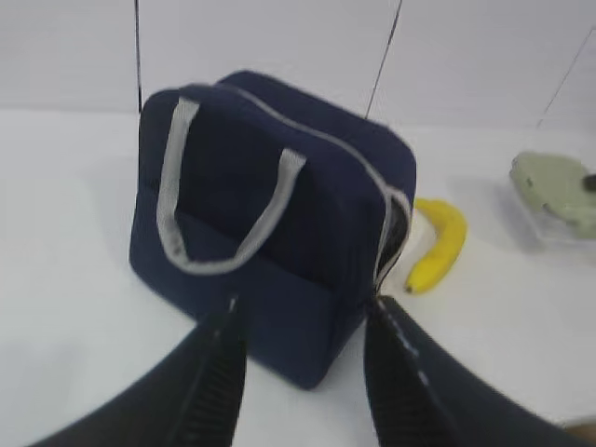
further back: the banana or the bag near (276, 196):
banana
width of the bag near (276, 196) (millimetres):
221
